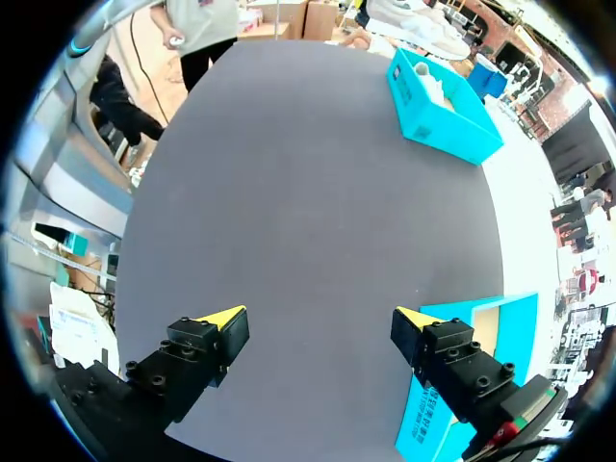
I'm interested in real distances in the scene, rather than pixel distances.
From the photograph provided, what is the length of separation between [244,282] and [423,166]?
0.47 meters

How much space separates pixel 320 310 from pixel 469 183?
0.53m

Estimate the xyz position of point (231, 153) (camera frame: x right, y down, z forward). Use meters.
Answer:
(-0.190, -0.176, 0.374)

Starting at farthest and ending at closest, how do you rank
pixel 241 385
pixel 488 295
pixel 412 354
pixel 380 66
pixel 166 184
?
pixel 380 66, pixel 488 295, pixel 166 184, pixel 241 385, pixel 412 354

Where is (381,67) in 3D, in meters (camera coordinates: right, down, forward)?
(0.237, -0.664, 0.565)

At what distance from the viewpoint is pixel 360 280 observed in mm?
342

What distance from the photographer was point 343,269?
34.3 cm

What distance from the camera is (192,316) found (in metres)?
0.28

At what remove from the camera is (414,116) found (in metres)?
0.39

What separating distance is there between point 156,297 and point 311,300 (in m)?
0.30

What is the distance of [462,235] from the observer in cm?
40.3

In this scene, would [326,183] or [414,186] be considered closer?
[326,183]

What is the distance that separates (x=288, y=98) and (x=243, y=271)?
0.44m

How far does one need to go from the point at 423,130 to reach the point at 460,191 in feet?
0.62

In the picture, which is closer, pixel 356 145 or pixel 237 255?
pixel 237 255

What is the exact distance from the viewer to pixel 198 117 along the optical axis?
391 mm

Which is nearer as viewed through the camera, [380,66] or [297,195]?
[297,195]

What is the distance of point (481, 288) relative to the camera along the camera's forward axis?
14.81 inches

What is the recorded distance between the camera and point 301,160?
1.278ft

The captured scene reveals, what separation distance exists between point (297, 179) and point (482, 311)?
20.89 inches

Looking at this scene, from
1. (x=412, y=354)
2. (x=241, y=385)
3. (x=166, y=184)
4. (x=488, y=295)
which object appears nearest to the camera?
(x=412, y=354)

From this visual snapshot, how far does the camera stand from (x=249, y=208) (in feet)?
1.14

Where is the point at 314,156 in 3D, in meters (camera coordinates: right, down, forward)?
(-0.015, -0.166, 0.396)
